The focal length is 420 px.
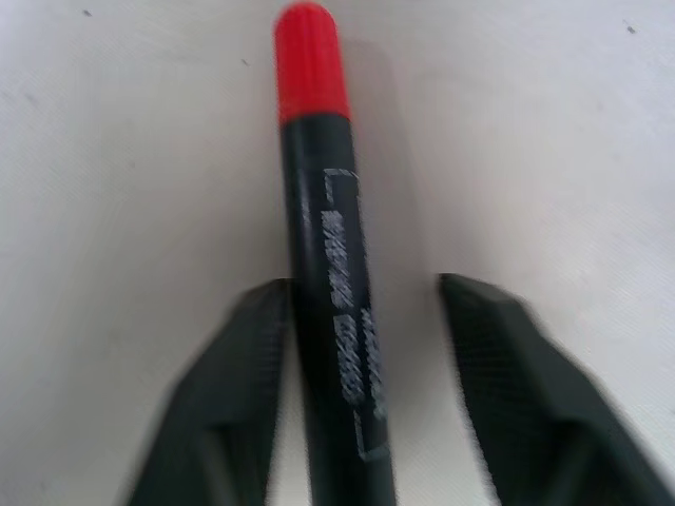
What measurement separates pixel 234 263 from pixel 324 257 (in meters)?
0.03

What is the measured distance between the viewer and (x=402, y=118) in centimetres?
10.9

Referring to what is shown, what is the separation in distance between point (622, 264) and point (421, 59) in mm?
77

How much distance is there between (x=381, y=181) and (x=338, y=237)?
27 millimetres

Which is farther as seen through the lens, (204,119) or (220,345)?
(204,119)

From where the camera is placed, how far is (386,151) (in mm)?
108

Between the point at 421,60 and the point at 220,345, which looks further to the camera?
the point at 421,60

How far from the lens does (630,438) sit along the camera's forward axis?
0.06m

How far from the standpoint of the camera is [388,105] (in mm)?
109

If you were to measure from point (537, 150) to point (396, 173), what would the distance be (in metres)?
0.04

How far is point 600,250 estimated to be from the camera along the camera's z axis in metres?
0.11

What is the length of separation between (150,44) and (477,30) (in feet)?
0.29

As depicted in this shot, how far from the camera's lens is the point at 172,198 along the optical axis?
4.12 inches

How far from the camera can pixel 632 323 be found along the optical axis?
4.14 inches

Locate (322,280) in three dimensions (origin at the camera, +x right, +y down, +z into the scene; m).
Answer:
(-0.001, 0.006, 0.087)

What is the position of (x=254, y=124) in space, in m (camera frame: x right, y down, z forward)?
(-0.019, -0.033, 0.107)

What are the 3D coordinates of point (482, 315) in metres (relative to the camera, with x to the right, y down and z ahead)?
(0.030, 0.012, 0.079)

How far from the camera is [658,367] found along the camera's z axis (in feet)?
0.34

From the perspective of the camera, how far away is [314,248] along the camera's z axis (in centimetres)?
8.8

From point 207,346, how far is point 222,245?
0.04m
